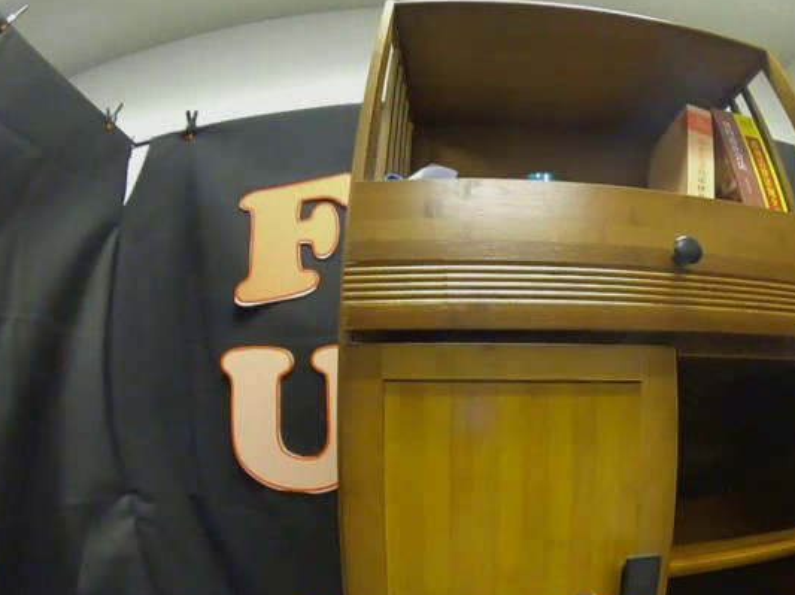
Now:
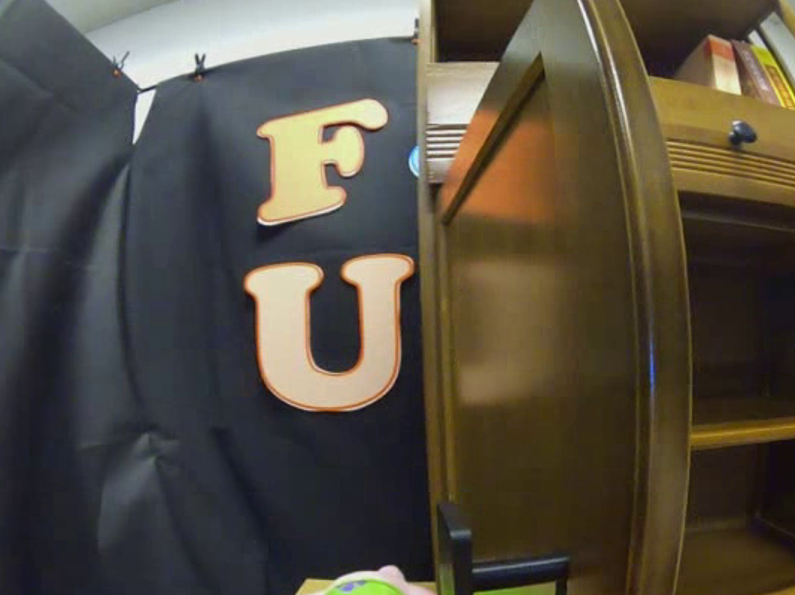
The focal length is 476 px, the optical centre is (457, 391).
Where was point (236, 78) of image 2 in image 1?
[225, 140]
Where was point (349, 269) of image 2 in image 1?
[318, 357]
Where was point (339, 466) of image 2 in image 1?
[305, 539]
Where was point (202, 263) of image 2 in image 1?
[183, 336]
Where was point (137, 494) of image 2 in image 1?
[117, 550]
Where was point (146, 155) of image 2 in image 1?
[136, 219]
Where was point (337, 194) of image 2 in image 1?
[311, 277]
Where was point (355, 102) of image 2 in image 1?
[335, 176]
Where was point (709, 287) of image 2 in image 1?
hidden
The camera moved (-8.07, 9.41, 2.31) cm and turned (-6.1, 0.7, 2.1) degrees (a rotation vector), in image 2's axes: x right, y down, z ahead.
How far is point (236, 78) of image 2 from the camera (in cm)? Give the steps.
Match in image 1: (225, 140)
Lens distortion: too large to triangulate
Estimated depth ≈ 90.7 cm
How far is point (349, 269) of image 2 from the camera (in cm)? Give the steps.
Match in image 1: (318, 357)
Lens distortion: too large to triangulate
Estimated depth ≈ 87.7 cm
